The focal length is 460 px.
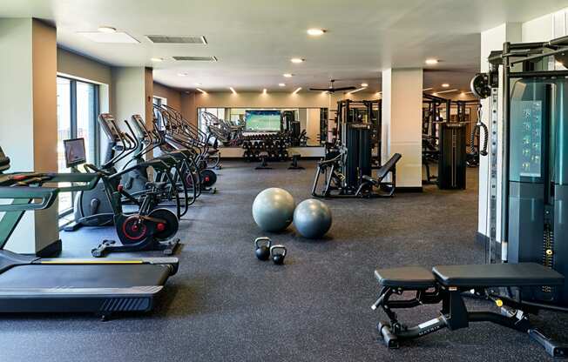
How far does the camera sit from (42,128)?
170 inches

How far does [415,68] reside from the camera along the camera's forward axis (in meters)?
8.24

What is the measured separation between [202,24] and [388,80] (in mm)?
4680

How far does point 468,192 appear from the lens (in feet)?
28.0

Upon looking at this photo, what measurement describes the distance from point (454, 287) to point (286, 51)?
4.81 meters

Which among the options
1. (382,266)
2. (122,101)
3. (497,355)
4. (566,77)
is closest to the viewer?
(497,355)

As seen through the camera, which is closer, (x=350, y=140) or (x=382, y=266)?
(x=382, y=266)

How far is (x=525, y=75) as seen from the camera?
9.48 ft

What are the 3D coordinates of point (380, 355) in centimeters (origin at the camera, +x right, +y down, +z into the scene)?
(51, 92, 245)

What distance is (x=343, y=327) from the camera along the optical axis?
2814mm

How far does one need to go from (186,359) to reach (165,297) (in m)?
0.99

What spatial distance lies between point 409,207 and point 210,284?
4279 mm

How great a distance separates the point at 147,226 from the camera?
4480 millimetres

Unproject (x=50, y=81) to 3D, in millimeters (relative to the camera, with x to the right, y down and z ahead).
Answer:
(-2249, -959, 4453)

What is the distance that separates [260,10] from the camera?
4098 mm

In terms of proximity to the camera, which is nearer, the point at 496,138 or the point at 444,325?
the point at 444,325

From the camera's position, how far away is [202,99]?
15.1 metres

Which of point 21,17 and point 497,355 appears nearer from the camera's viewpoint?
point 497,355

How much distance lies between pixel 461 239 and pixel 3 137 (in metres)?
4.66

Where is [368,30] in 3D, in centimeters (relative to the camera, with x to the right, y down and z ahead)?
(92, -163, 502)

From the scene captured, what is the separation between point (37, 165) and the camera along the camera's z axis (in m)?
4.23

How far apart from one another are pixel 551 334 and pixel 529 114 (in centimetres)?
139

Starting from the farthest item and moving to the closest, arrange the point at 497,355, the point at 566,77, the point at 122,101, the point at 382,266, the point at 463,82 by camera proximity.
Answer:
the point at 463,82 > the point at 122,101 > the point at 382,266 > the point at 566,77 > the point at 497,355
